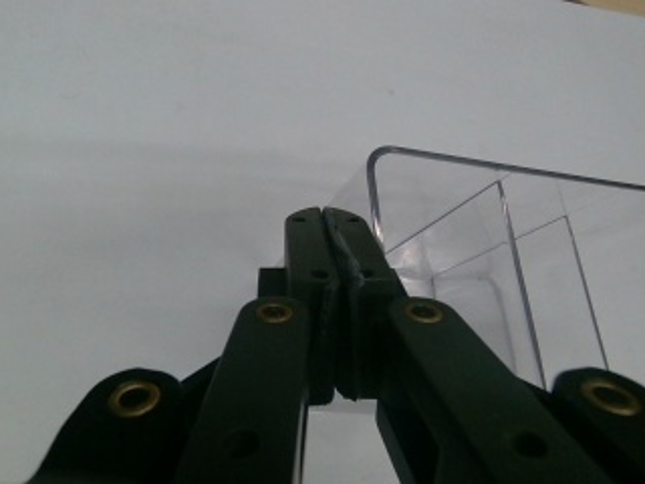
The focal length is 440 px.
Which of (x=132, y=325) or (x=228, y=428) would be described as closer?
(x=228, y=428)

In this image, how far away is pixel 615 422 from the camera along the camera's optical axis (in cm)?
5.9

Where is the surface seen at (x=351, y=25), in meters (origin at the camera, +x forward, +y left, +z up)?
(0.267, -0.017, 0.132)

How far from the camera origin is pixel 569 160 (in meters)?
0.29

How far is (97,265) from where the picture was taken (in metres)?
0.17

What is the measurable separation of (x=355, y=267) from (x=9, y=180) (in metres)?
0.16

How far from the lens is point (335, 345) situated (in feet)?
0.29

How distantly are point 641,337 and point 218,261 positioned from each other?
245mm

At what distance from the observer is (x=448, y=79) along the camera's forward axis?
280 mm

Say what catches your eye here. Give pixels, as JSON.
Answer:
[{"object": "clear box", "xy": [551, 273]}]

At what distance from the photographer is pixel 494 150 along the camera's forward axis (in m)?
0.27

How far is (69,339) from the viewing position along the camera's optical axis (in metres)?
0.16

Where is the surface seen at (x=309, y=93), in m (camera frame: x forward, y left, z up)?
(0.238, 0.007, 0.081)

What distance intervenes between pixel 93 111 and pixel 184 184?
0.174 ft

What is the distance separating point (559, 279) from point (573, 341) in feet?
0.11

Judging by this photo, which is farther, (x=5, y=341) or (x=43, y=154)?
(x=43, y=154)

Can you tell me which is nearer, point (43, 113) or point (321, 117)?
point (43, 113)

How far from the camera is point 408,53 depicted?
27.5 centimetres
